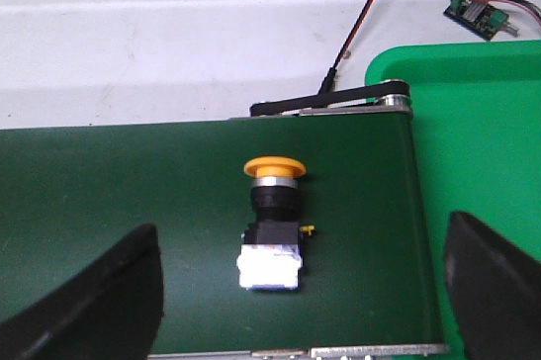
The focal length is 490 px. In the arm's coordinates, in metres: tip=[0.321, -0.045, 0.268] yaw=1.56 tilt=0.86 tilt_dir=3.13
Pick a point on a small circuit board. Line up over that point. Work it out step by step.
Small circuit board: pixel (477, 15)
Where the gripper would land: (311, 332)
Gap right in the image ~ 0.158 m
Gap up in the image ~ 0.267 m
Image right, in the arm's axes = (cos(yaw), sin(yaw)) = (cos(1.56), sin(1.56)) = (0.011, 1.000)
Image up, in the arm's axes = (-sin(yaw), cos(yaw)) = (-1.000, 0.011)
Move = gap right * image right + gap up * image up = 0.158 * (0.011, 1.000) + 0.267 * (-1.000, 0.011) = (-0.265, 0.161) m
Target = tip + move = (0.321, -0.045) + (-0.265, 0.161) = (0.056, 0.116) m
Length of the move = sqrt((-0.265)**2 + 0.161**2) = 0.310 m
Lined up already (within 0.02 m)? 0.310 >= 0.02, so no
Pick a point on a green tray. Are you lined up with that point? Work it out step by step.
Green tray: pixel (514, 124)
Where the gripper would land: (311, 332)
Gap right in the image ~ 0.171 m
Gap up in the image ~ 0.160 m
Image right, in the arm's axes = (cos(yaw), sin(yaw)) = (cos(1.56), sin(1.56)) = (0.011, 1.000)
Image up, in the arm's axes = (-sin(yaw), cos(yaw)) = (-1.000, 0.011)
Move = gap right * image right + gap up * image up = 0.171 * (0.011, 1.000) + 0.160 * (-1.000, 0.011) = (-0.158, 0.173) m
Target = tip + move = (0.321, -0.045) + (-0.158, 0.173) = (0.163, 0.128) m
Length of the move = sqrt((-0.158)**2 + 0.173**2) = 0.234 m
Lined up (within 0.02 m)? 0.234 >= 0.02, so no
